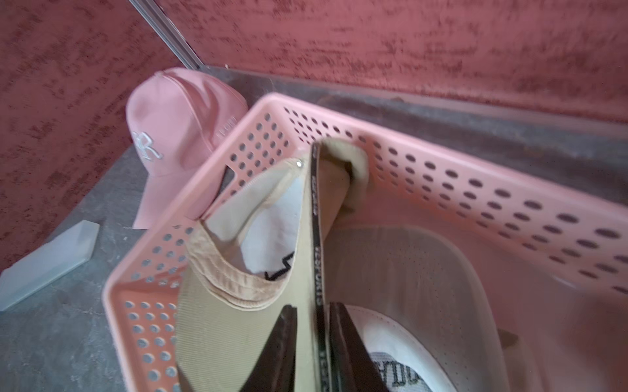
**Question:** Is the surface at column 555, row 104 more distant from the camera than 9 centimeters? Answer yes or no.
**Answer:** yes

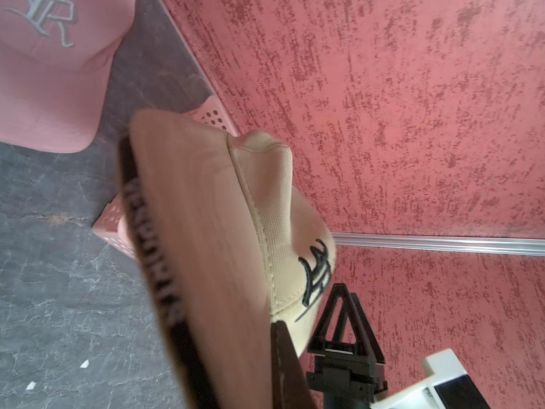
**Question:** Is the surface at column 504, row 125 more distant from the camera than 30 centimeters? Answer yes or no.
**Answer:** yes

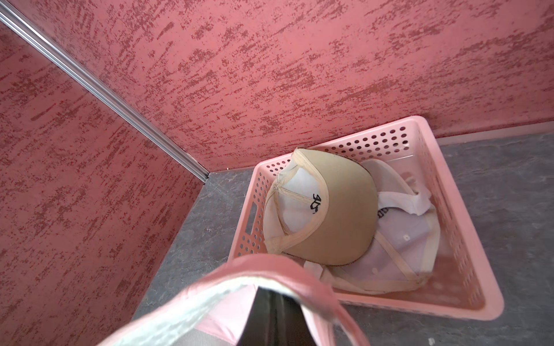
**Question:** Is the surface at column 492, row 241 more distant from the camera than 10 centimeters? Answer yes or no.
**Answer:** yes

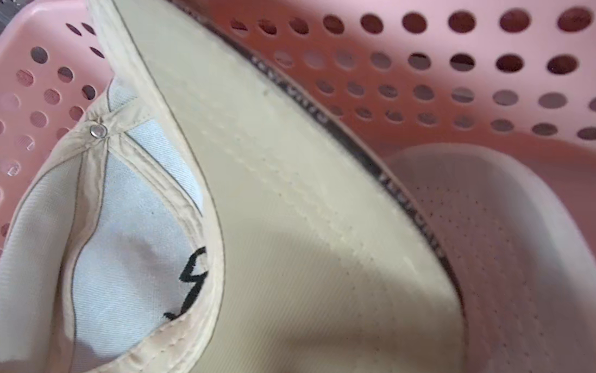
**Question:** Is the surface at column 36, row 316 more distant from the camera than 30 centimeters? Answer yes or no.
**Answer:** no

